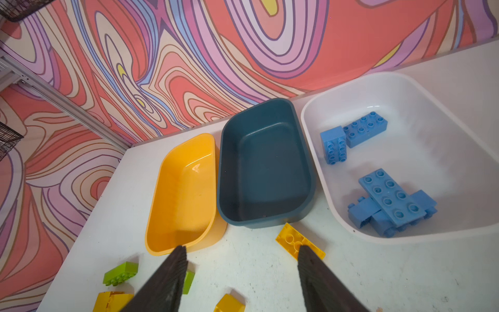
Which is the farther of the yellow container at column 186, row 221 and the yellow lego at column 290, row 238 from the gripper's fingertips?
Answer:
yellow container
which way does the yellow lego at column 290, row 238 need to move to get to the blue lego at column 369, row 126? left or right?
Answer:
right
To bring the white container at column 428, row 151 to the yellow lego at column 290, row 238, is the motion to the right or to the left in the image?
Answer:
left
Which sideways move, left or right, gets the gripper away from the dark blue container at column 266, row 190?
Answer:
left
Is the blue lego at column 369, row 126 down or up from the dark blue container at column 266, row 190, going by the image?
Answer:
up
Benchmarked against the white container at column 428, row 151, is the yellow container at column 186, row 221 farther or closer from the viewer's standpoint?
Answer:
farther
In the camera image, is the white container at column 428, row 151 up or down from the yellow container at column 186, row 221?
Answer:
up
